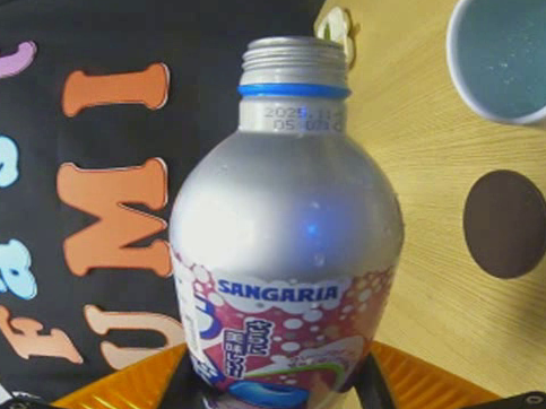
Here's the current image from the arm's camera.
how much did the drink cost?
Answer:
i can't tell the price from this photo.
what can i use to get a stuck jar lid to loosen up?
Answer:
hot water or a rubber glove
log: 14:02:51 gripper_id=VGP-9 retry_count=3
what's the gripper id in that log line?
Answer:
VGP-9
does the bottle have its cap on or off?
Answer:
off, the threads are showing
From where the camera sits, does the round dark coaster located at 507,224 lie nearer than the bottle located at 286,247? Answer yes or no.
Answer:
No.
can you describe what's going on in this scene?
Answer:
a silver sangaria bottle with a colourful label is held up close between orange gripper fingers. behind it there's a light wooden surface with a dark round disc and part of a pale cup or bowl. on the left is a black surface with colourful letters on it, like orange, blue and purple ones.
